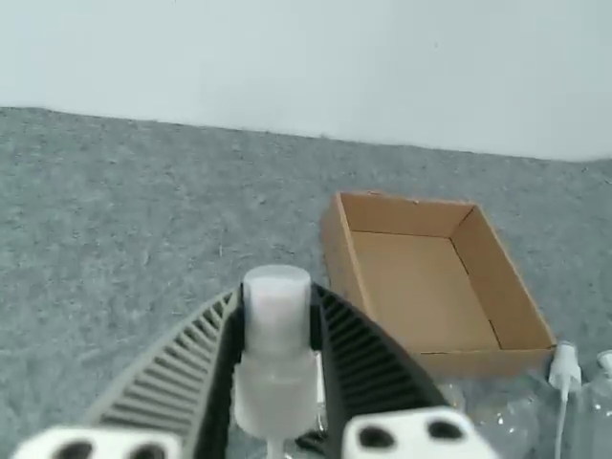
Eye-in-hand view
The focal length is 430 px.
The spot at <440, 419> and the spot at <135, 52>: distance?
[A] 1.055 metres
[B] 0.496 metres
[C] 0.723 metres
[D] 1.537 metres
[B] 0.496 metres
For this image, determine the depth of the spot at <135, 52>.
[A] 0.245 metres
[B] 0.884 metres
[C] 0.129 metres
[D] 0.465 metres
[D] 0.465 metres
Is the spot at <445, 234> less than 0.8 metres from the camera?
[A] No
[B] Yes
[B] Yes
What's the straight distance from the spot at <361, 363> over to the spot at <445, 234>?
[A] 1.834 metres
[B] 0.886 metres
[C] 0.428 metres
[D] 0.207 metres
[C] 0.428 metres
